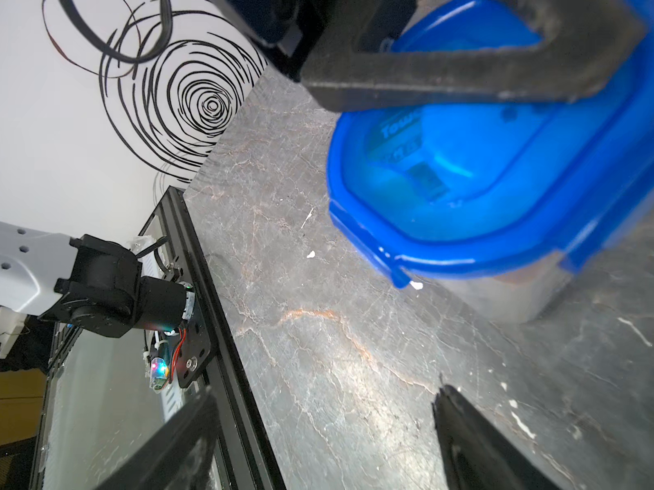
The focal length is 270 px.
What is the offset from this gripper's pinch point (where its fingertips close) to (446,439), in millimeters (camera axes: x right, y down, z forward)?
(37, 7, -9)

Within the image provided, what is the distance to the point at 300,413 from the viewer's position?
0.790 ft

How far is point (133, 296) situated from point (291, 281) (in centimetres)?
18.9

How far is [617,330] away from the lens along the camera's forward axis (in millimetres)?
145

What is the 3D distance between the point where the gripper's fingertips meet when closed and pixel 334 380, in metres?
0.148

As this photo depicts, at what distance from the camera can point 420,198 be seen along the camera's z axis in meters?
0.075

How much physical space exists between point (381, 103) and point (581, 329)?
0.548ft

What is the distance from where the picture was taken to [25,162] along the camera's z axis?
18.21 inches

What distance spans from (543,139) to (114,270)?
379 millimetres

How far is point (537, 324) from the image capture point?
0.542ft

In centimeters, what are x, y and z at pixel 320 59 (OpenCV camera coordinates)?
(-0.2, -5.4, 8.6)

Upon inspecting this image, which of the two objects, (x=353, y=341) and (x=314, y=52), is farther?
(x=353, y=341)

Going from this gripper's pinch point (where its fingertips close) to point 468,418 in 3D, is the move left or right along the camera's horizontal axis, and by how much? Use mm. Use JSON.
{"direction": "right", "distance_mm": 38}

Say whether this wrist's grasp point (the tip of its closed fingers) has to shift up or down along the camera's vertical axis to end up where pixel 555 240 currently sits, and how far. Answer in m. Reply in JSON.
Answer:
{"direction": "up", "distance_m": 0.051}

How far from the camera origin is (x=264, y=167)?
402 mm

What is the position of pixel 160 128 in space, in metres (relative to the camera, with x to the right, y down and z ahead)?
(-0.325, -0.213, 0.535)

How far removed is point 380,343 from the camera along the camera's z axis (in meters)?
0.218

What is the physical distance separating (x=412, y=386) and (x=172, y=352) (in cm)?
30.6

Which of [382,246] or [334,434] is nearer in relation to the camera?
[382,246]

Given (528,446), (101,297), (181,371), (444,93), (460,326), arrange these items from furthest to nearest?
(181,371) → (101,297) → (460,326) → (528,446) → (444,93)

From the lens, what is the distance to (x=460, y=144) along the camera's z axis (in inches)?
2.81

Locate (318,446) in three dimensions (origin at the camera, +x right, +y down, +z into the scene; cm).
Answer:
(-0.7, 15.2, 22.1)

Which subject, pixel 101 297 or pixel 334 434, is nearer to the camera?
pixel 334 434

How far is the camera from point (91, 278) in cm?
28.6

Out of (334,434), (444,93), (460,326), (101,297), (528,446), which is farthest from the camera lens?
(101,297)

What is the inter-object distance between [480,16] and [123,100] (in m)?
0.599

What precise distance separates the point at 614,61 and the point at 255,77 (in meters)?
0.629
